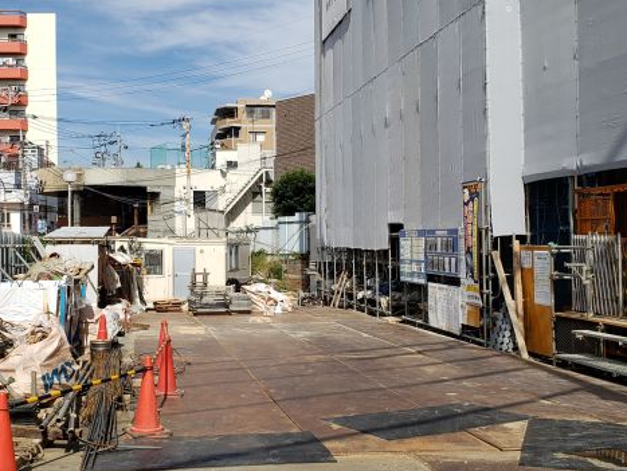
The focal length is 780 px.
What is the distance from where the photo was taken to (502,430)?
9.26m

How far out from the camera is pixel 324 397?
11298 mm

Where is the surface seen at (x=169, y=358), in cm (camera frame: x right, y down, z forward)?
(-214, 184, 1140)

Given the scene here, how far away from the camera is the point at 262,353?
16.3m

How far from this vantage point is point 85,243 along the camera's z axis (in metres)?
26.8

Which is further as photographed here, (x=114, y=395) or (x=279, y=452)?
(x=114, y=395)

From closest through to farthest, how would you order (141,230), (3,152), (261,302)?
(261,302) < (141,230) < (3,152)

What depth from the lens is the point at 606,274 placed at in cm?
1385

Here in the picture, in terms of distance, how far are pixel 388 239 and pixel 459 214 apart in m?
6.14

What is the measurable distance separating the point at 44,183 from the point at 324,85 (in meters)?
27.1

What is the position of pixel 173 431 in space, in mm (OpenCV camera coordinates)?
(-1633, 2294, 8957)

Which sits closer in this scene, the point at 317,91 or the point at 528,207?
the point at 528,207

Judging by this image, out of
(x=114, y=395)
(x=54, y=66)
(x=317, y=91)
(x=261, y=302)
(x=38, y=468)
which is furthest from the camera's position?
(x=54, y=66)

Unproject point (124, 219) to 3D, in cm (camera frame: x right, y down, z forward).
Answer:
(-1401, -120, 5670)

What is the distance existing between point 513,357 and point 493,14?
747cm

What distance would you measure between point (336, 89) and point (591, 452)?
82.4 feet

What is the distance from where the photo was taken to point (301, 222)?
43763mm

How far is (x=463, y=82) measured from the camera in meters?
18.6

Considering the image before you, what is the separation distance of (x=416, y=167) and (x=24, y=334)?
43.3 feet

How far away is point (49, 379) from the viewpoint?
10.5 metres

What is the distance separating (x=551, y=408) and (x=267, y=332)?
11055 mm

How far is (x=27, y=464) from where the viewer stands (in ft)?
24.2

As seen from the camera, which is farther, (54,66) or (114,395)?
(54,66)
